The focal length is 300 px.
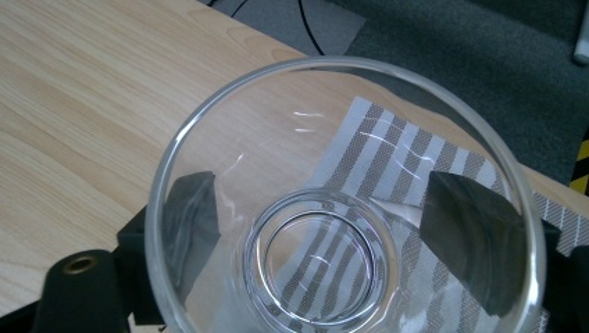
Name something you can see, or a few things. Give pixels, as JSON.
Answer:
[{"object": "striped placemat", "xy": [429, 160]}, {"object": "clear drinking glass", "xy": [327, 292]}]

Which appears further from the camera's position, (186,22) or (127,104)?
(186,22)

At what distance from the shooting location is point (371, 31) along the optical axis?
1.170 m

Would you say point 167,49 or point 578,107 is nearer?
point 167,49

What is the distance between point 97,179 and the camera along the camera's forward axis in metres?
0.218

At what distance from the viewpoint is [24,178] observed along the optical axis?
0.703 ft

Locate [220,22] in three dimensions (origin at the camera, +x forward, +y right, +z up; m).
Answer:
(0.284, -0.070, 0.136)

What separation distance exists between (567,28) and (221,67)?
162.0 centimetres

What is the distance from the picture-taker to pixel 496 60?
45.51 inches

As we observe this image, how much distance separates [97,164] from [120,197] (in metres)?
0.033

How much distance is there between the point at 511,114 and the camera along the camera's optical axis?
1.063 m

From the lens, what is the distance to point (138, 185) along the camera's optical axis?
219 mm

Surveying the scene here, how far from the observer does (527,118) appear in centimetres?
106.0

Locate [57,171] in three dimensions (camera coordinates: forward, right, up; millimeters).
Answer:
(218, -172, -4)

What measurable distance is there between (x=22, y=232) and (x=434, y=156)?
0.305 m

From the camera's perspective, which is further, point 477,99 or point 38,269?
point 477,99

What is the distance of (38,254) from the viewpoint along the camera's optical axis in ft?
0.644

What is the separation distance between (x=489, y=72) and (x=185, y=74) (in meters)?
1.234
